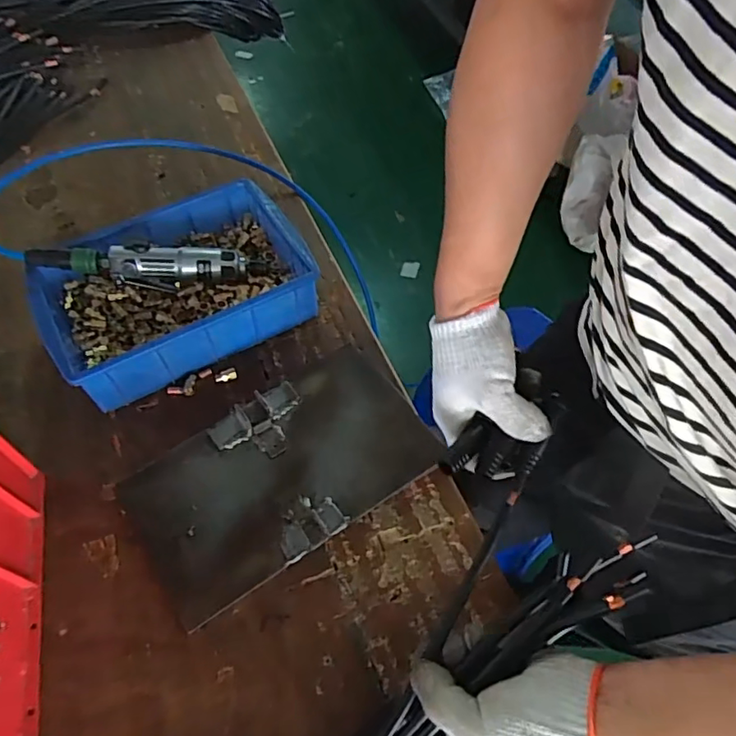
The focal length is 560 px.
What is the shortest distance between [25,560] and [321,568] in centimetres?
27.6

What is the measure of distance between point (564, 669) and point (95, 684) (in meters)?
0.39

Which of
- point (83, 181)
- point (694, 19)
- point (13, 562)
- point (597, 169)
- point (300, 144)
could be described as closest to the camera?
point (694, 19)

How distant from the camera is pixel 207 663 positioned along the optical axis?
0.49 meters

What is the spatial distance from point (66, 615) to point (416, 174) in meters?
1.79

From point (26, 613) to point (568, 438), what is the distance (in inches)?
20.33

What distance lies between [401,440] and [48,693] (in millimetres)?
381

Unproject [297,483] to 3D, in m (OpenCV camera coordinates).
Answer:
(-0.071, 0.116, 0.568)

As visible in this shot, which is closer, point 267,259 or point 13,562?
point 13,562

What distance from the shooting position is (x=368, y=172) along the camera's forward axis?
6.607ft

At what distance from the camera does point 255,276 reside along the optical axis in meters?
0.69

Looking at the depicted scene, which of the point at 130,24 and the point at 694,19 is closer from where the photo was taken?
the point at 694,19

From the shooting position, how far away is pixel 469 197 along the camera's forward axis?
42.9cm

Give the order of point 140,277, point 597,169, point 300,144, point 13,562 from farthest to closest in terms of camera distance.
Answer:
point 300,144 → point 597,169 → point 140,277 → point 13,562

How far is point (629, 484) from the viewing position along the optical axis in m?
0.49

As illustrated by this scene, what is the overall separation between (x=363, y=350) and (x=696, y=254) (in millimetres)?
443

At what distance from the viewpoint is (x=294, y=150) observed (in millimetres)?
2088

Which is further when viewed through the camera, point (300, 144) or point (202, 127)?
point (300, 144)

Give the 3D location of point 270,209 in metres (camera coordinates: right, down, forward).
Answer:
(-0.121, -0.197, 0.701)

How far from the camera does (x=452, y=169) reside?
42.3 cm

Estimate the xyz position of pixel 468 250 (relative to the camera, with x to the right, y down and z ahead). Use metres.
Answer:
(0.079, -0.092, 0.442)

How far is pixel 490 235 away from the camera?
43.9 cm

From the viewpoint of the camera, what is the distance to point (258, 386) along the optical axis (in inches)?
25.61
